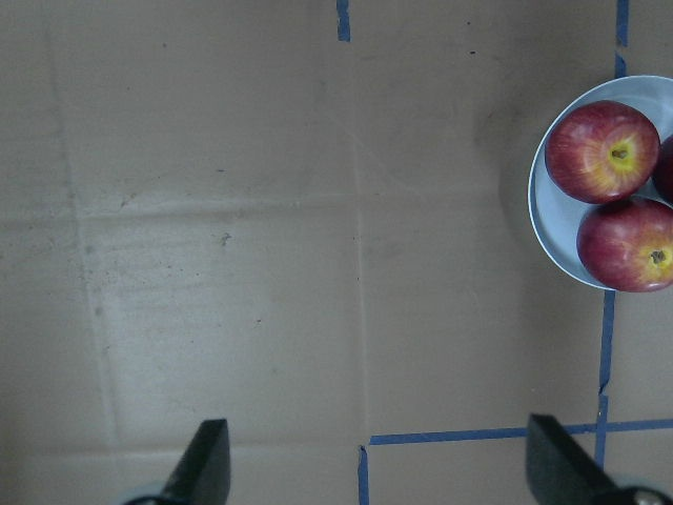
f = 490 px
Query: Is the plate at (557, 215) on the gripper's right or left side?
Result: It's right for the plate at (557, 215).
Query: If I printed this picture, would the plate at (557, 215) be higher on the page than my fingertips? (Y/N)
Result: Y.
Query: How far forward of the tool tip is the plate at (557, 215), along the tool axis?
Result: About 28.1 centimeters, forward only.
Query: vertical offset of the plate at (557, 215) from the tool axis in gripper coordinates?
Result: It's 6.3 centimeters up in the gripper's frame.
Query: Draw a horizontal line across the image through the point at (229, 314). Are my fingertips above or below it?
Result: In the image, the fingertips are below the point at (229, 314).
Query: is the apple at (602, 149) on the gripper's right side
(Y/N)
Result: Y
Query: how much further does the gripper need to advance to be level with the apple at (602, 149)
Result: Approx. 21.4 centimeters.
